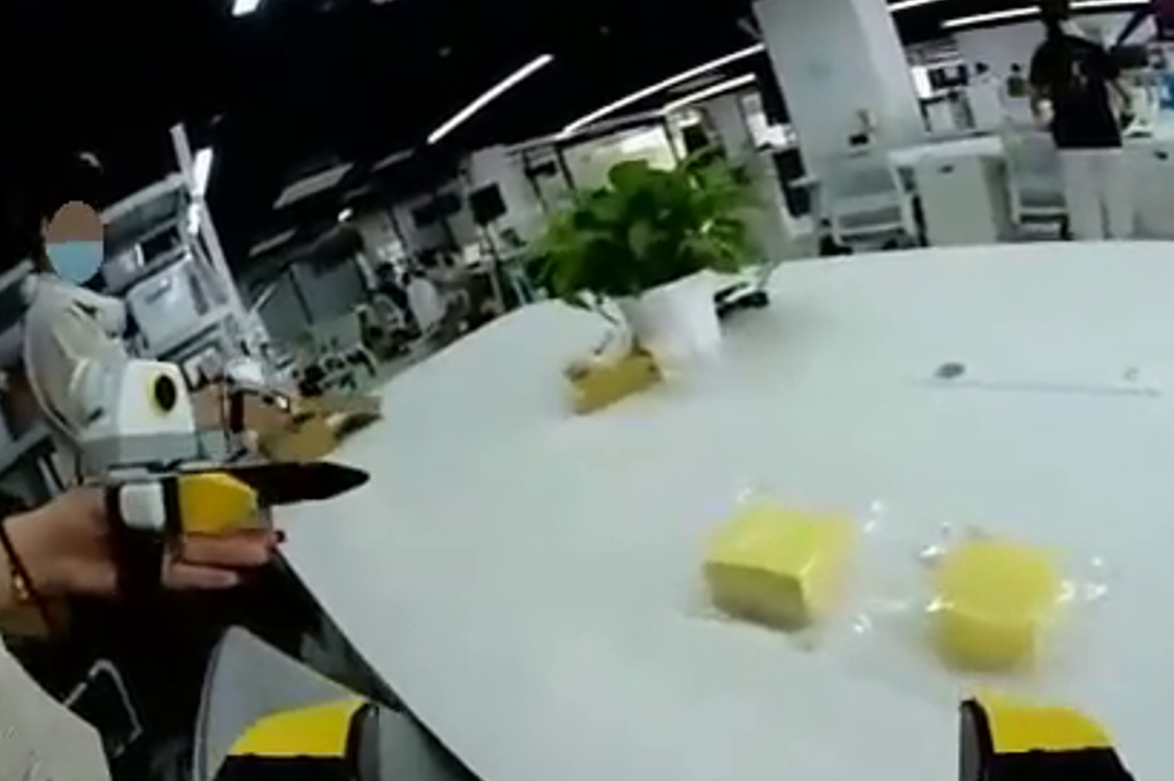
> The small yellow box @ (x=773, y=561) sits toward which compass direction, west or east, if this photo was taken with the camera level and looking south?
West
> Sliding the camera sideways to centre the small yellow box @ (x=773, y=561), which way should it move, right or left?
Right
